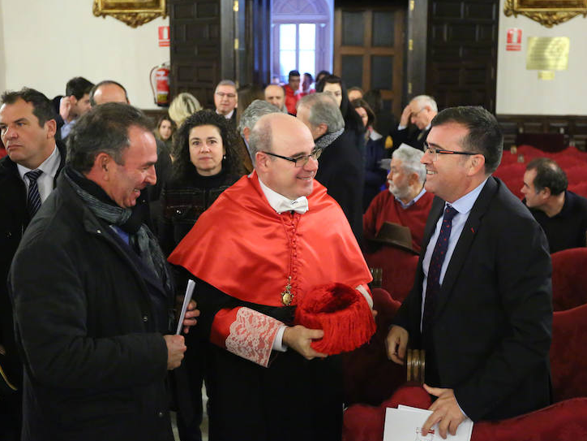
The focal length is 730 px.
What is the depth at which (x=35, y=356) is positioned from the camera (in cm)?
182

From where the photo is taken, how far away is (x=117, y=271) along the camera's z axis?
1.97 metres

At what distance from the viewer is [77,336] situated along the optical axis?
1.83 metres

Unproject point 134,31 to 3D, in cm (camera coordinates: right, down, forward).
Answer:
(-291, -345, 1321)

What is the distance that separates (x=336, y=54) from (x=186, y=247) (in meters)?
10.8

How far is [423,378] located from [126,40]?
1204cm

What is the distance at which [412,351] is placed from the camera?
2388 mm

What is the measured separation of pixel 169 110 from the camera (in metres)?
6.14

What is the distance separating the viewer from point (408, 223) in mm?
4219

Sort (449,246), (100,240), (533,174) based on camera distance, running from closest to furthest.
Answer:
(100,240) → (449,246) → (533,174)

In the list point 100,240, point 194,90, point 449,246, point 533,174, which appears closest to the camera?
point 100,240

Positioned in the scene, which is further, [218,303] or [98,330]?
[218,303]

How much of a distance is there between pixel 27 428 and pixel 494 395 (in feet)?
4.40

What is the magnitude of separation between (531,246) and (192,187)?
192cm

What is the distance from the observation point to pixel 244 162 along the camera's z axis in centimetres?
419

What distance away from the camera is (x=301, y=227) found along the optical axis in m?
2.60

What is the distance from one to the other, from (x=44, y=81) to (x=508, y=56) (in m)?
8.55

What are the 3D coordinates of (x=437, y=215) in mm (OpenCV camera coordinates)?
(490, -17, 2501)

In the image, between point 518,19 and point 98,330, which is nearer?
point 98,330

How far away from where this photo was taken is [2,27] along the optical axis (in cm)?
1331

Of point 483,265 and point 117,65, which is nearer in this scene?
point 483,265

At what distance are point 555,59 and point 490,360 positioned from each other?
40.2 ft

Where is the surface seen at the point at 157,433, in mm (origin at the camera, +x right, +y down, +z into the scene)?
(-388, 607, 2067)
